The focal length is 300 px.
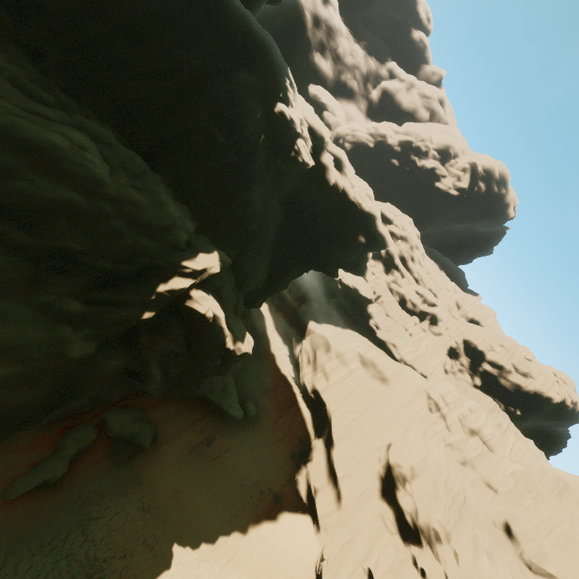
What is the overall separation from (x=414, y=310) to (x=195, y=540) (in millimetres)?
39264

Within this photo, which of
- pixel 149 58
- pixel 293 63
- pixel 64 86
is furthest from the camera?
pixel 293 63

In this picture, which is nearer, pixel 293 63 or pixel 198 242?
pixel 198 242

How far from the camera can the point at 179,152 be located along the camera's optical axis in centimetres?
1707

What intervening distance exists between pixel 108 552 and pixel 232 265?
16689 mm

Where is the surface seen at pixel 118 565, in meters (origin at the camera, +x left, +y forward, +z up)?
(8.69, 15.35, -14.08)

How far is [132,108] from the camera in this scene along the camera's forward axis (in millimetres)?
15638

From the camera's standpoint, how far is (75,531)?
14.8 m

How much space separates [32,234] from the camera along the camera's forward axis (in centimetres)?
1061

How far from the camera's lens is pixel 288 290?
158ft

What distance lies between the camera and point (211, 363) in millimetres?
16741

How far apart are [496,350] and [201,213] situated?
45.6m

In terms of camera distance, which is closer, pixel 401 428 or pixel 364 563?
pixel 364 563

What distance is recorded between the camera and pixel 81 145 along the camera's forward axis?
12606 millimetres

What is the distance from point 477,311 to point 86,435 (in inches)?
2335

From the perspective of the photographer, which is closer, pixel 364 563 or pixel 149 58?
pixel 149 58

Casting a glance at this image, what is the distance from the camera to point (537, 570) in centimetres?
2050

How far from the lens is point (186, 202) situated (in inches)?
681

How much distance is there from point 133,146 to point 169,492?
21.2 meters

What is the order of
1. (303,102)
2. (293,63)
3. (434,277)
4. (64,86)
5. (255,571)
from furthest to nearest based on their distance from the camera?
(293,63), (434,277), (303,102), (255,571), (64,86)

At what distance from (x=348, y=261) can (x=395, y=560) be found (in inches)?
894

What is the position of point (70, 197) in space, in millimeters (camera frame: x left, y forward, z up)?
(8364, 11534, 3498)

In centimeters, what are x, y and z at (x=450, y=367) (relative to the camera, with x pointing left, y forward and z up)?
(-2220, 4118, -1065)
